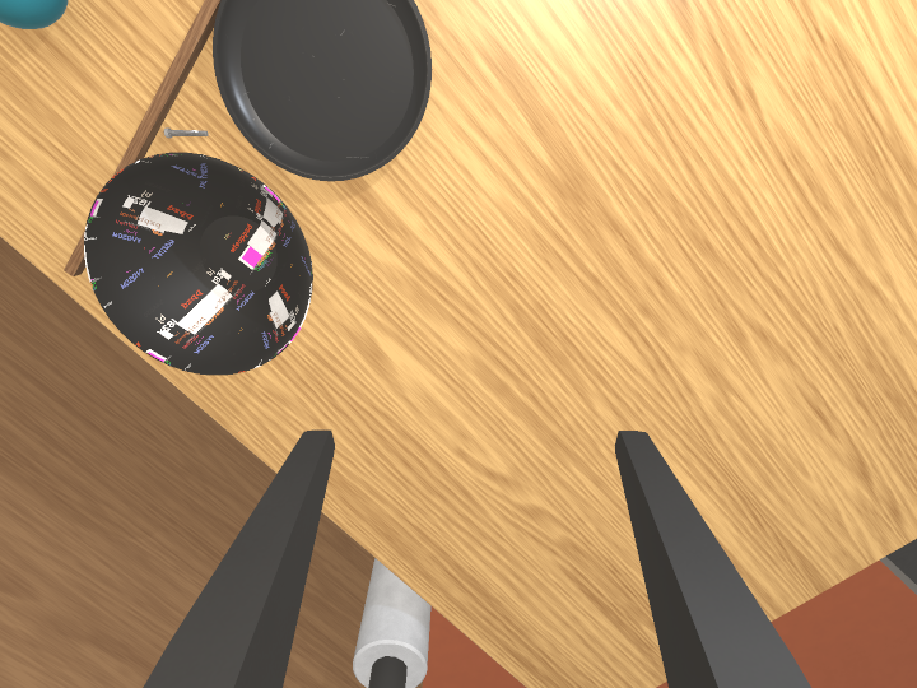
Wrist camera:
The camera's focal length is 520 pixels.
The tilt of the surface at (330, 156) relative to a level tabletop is 2 deg.
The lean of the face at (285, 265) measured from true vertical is 45 deg.
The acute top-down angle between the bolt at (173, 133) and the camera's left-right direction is 1 deg.
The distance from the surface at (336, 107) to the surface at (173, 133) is 6 inches.
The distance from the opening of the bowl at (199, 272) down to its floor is 3 inches.
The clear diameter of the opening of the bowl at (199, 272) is 7 inches.
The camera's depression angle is 71 deg.
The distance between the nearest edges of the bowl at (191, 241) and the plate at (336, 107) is 1 inch.
